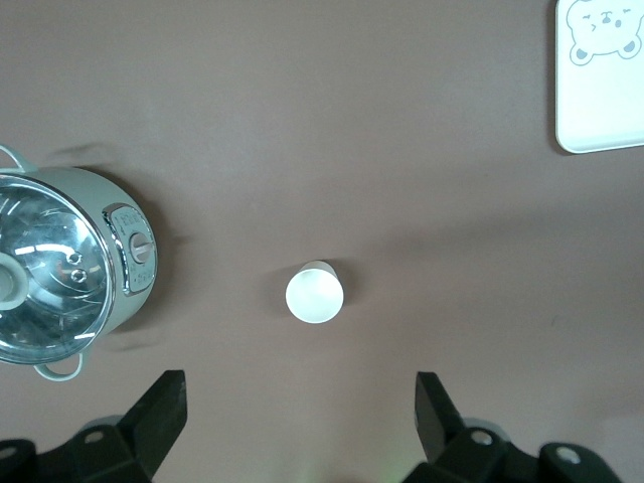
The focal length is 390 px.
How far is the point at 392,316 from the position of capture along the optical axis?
61.1 cm

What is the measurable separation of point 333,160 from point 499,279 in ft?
1.02

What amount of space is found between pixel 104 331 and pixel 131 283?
0.07 meters

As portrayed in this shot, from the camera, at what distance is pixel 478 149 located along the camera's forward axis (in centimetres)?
55.5

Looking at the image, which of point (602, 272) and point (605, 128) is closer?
point (605, 128)

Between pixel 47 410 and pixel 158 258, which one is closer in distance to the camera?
pixel 158 258

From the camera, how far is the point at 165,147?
0.56 metres

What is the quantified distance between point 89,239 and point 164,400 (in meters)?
0.45

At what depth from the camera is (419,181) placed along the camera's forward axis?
1.860 ft

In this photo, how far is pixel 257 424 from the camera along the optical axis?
657 millimetres

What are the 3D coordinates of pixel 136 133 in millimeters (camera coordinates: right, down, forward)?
(-273, -163, 561)

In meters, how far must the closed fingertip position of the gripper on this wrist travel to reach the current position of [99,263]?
0.43

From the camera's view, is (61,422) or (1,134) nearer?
(1,134)

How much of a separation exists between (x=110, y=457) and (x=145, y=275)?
475mm

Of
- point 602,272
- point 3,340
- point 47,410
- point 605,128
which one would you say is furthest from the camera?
point 47,410

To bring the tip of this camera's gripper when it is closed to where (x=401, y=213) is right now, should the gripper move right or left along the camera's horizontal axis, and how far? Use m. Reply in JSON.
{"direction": "right", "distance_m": 0.124}

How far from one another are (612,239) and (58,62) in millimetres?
841

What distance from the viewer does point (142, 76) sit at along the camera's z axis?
545 mm

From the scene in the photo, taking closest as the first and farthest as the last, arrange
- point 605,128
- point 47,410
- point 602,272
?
1. point 605,128
2. point 602,272
3. point 47,410

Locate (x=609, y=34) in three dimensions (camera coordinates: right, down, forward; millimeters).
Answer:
(380, -282, 518)

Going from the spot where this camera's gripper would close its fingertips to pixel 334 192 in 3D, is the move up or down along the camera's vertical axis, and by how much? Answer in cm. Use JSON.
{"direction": "up", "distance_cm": 14.0}

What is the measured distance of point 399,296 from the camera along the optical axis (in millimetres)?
604

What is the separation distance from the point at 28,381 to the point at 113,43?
56.1cm

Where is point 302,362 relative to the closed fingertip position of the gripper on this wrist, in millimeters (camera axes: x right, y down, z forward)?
(-27, 127, 467)

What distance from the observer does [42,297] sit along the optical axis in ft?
1.67

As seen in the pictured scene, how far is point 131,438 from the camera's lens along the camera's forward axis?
114 millimetres

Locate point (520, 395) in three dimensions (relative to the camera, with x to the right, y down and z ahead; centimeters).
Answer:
(32.0, 24.6, 63.4)
